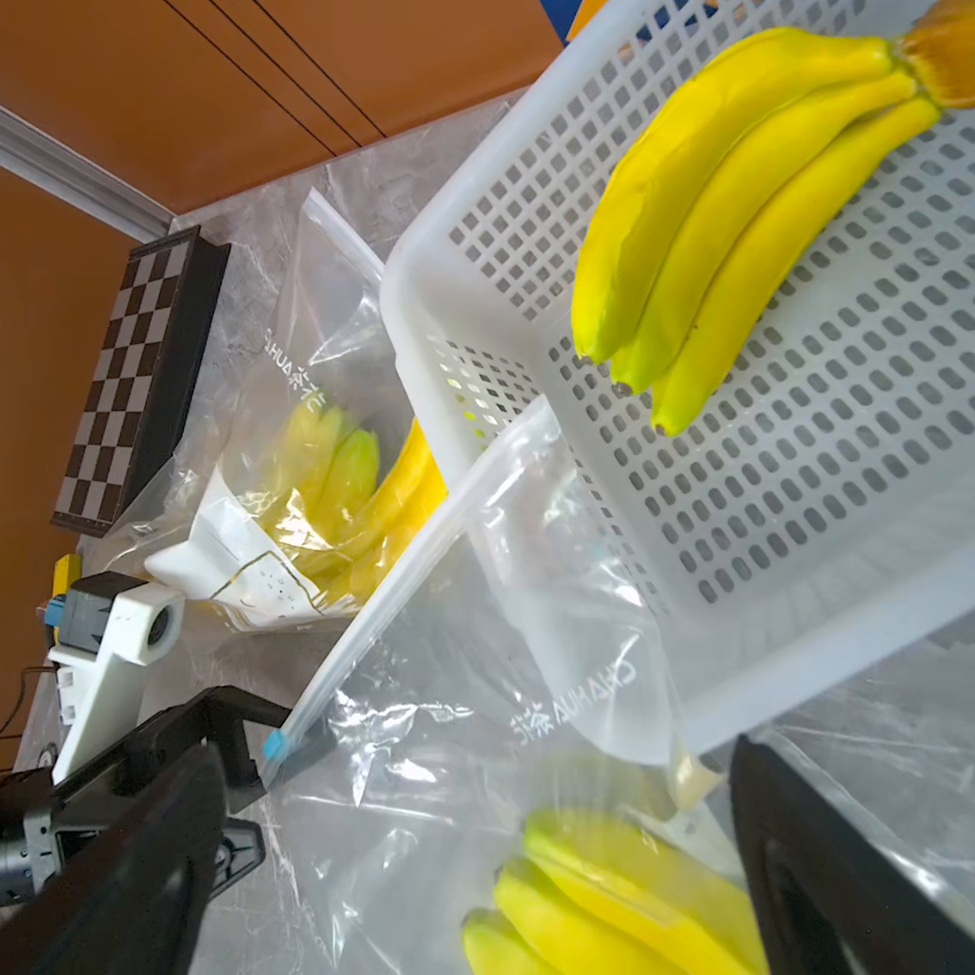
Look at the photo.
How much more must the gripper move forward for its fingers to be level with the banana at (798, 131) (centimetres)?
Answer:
Approximately 21.9cm.
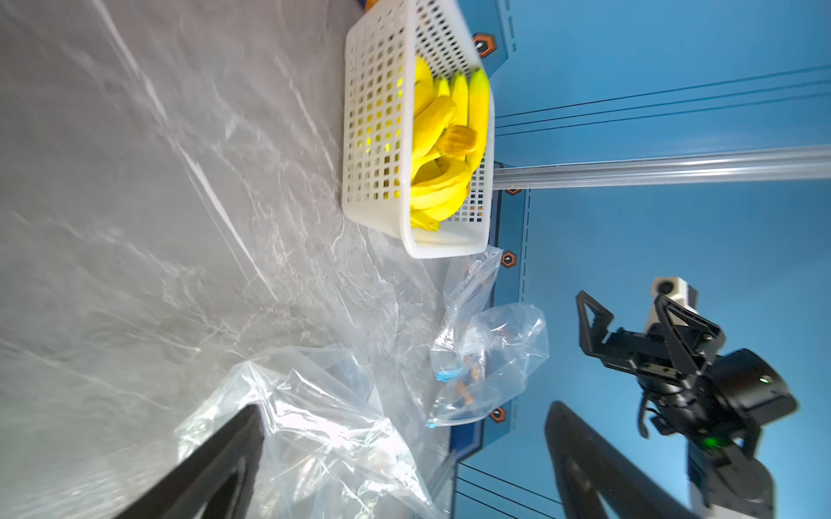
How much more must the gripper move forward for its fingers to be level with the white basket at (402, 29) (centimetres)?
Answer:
Approximately 24.8cm.
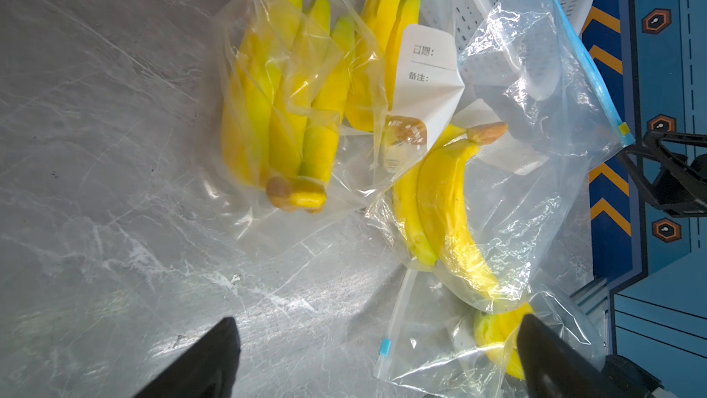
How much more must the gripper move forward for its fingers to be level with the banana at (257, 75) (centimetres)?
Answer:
Approximately 10.7cm.
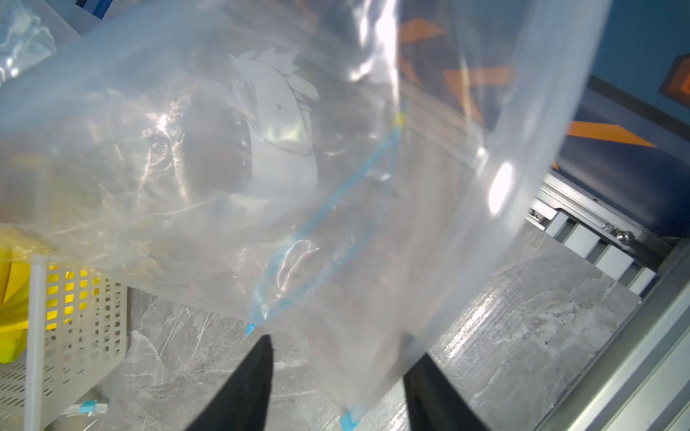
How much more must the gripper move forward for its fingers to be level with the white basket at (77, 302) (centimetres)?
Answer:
Approximately 11.5cm.
